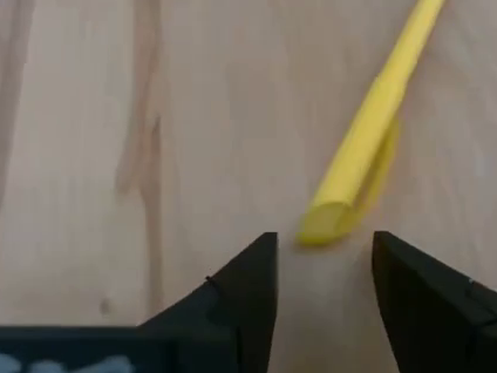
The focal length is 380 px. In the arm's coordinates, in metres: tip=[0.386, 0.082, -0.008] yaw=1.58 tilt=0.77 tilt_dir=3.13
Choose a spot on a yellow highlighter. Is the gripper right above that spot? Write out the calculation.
Yellow highlighter: at (365, 153)
Spot straight below the gripper: (324, 247)
Offset right in the picture: about 0.013 m
Offset up in the picture: about 0.029 m
Picture right, in the arm's axes = (cos(yaw), sin(yaw)) = (cos(1.58), sin(1.58)) = (-0.009, 1.000)
Picture up, in the arm's axes = (-sin(yaw), cos(yaw)) = (-1.000, -0.009)
Move = offset right * picture right + offset up * picture up = 0.013 * (-0.009, 1.000) + 0.029 * (-1.000, -0.009) = (-0.029, 0.013) m
New position = tip + move = (0.386, 0.082) + (-0.029, 0.013) = (0.357, 0.095) m
Distance to move = sqrt((-0.029)^2 + 0.013^2) = 0.032 m
Lined up (within 0.02 m)? 0.032 >= 0.02, so no
